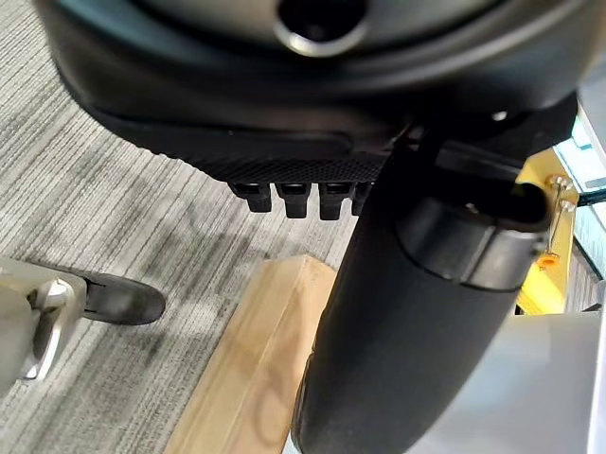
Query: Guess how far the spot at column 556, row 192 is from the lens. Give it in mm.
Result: Close to 813 mm.
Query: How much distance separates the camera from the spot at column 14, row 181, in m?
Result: Somewhere near 0.403 m.
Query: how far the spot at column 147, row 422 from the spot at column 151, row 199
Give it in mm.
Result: It's about 344 mm.
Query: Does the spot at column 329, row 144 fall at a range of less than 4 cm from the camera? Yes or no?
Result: no
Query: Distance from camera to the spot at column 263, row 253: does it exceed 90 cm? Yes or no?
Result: no
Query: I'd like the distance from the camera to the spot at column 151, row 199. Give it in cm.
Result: It's roughly 46.7 cm from the lens.
